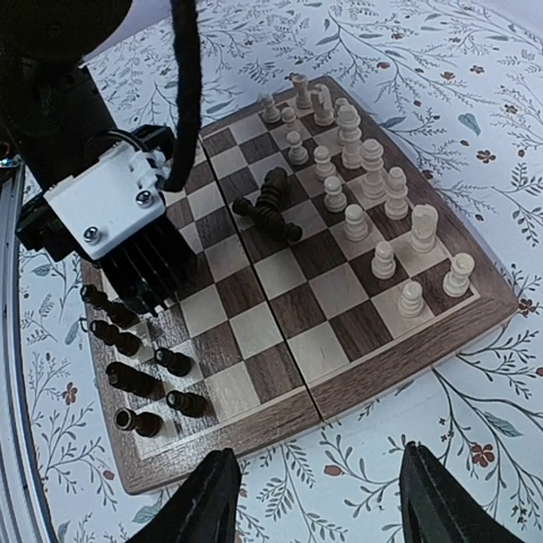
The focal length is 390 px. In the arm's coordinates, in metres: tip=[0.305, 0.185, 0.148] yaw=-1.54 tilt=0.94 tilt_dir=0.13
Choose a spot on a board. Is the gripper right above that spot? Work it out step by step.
Board: pixel (324, 328)
Where the gripper would land: (352, 461)
Error right in the image: about -0.011 m
Error up in the image: about 0.081 m
Image right, in the arm's axes = (cos(yaw), sin(yaw)) = (cos(-1.54), sin(-1.54)) = (0.031, -1.000)
Image up, in the arm's axes = (-sin(yaw), cos(yaw)) = (1.000, 0.031)
Move = error right * image right + error up * image up = -0.011 * (0.031, -1.000) + 0.081 * (1.000, 0.031) = (0.081, 0.014) m
New position = tip + move = (0.305, 0.185) + (0.081, 0.014) = (0.386, 0.199) m
Distance to move = sqrt(0.081^2 + 0.014^2) = 0.082 m
Lined up (within 0.02 m)? 0.082 >= 0.02, so no
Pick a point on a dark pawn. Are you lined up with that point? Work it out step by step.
Dark pawn: pixel (147, 423)
Where the gripper would land: (352, 461)
Error right in the image: about -0.123 m
Error up in the image: about 0.021 m
Image right, in the arm's axes = (cos(yaw), sin(yaw)) = (cos(-1.54), sin(-1.54)) = (0.031, -1.000)
Image up, in the arm's axes = (-sin(yaw), cos(yaw)) = (1.000, 0.031)
Move = error right * image right + error up * image up = -0.123 * (0.031, -1.000) + 0.021 * (1.000, 0.031) = (0.017, 0.124) m
New position = tip + move = (0.305, 0.185) + (0.017, 0.124) = (0.322, 0.309) m
Distance to move = sqrt(0.017^2 + 0.124^2) = 0.125 m
Lined up (within 0.02 m)? 0.125 >= 0.02, so no
